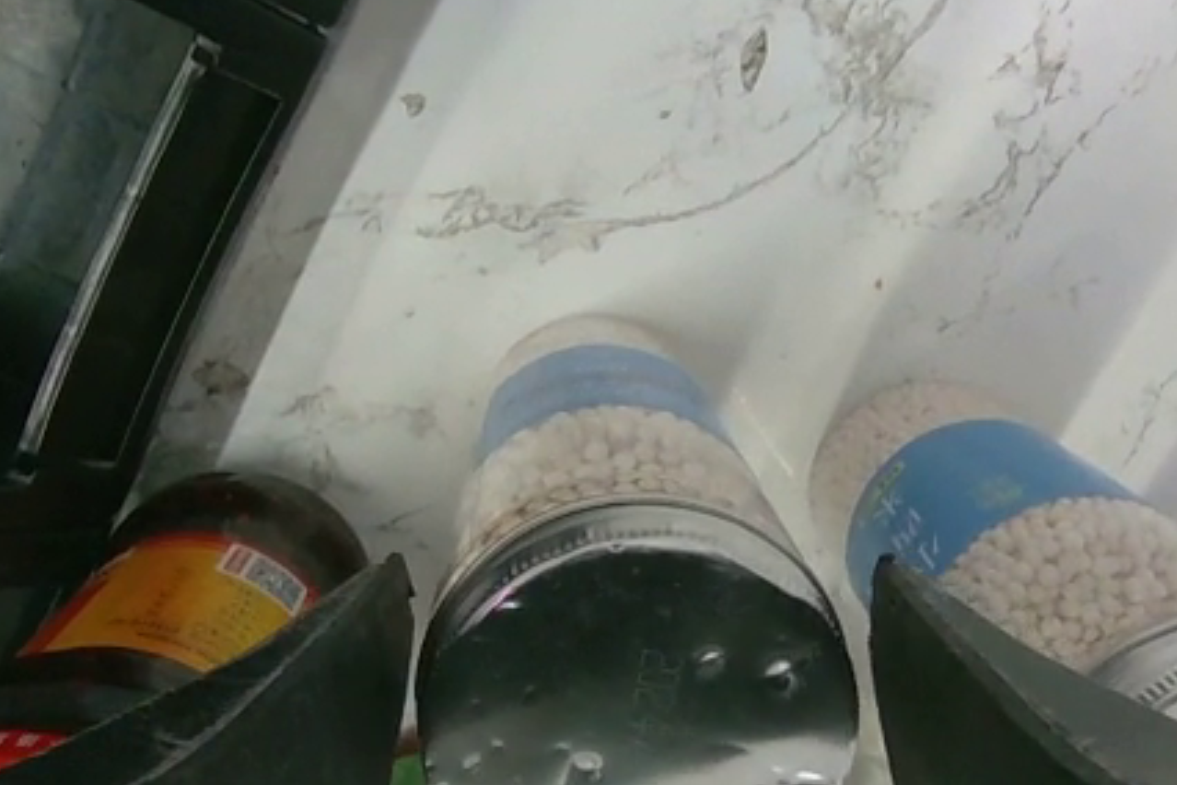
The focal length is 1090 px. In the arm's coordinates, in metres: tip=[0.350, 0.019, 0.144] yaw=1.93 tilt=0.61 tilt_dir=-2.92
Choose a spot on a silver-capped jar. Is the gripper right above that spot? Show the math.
Silver-capped jar: at (636, 678)
Where the gripper would land: (638, 595)
Error right in the picture ≈ -0.002 m
Error up in the picture ≈ -0.003 m
Picture right, in the arm's axes = (cos(yaw), sin(yaw)) = (cos(1.93), sin(1.93)) = (-0.352, 0.936)
Picture up, in the arm's axes = (-sin(yaw), cos(yaw)) = (-0.936, -0.352)
Move = error right × picture right + error up × picture up = -0.002 × (-0.352, 0.936) + (-0.003) × (-0.936, -0.352) = (0.004, -0.001) m
Goal = tip + move = (0.350, 0.019) + (0.004, -0.001) = (0.354, 0.018) m
Length of the move = √(0.004² + (-0.001)²) = 0.004 m
Lined up (within 0.02 m)? 0.004 < 0.02, so yes
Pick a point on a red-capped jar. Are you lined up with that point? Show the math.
Red-capped jar: at (219, 559)
Where the gripper would land: (638, 595)
Error right in the picture ≈ -0.081 m
Error up in the picture ≈ -0.023 m (measured in the arm's xy plane; from this camera angle, the point appears above the landing spot)
Picture right, in the arm's axes = (cos(yaw), sin(yaw)) = (cos(1.93), sin(1.93)) = (-0.352, 0.936)
Picture up, in the arm's axes = (-sin(yaw), cos(yaw)) = (-0.936, -0.352)
Move = error right × picture right + error up × picture up = -0.081 × (-0.352, 0.936) + (-0.023) × (-0.936, -0.352) = (0.050, -0.068) m
Goal = tip + move = (0.350, 0.019) + (0.050, -0.068) = (0.400, -0.049) m
Length of the move = √(0.050² + (-0.068)²) = 0.084 m
Lined up (within 0.02 m)? 0.084 ≥ 0.02, so no
